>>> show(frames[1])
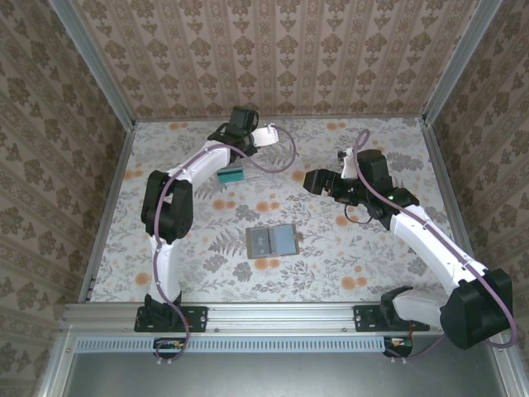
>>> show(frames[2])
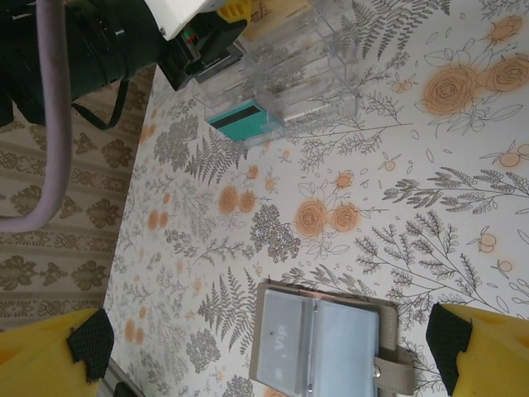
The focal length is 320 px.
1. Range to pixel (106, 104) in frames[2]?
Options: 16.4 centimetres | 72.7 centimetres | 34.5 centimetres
72.7 centimetres
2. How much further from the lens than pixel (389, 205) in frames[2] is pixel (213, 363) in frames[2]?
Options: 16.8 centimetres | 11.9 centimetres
11.9 centimetres
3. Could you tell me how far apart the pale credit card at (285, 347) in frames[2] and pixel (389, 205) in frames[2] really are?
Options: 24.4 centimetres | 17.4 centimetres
17.4 centimetres
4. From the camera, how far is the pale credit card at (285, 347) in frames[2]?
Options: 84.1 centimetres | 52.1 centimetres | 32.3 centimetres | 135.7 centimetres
32.3 centimetres
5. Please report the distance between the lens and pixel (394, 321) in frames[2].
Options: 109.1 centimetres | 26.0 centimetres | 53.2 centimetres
26.0 centimetres
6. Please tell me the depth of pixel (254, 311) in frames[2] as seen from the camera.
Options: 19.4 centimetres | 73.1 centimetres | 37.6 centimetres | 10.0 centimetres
37.6 centimetres
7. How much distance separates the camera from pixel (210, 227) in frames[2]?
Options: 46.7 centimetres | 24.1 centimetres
46.7 centimetres
